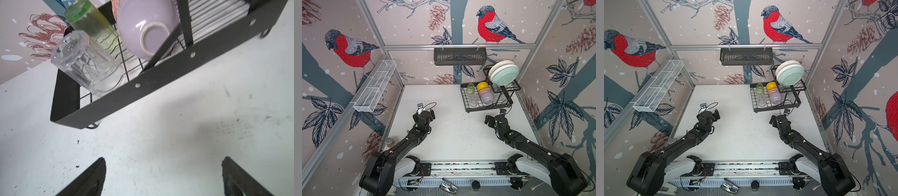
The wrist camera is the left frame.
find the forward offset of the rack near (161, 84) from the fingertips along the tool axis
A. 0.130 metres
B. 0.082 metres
A.
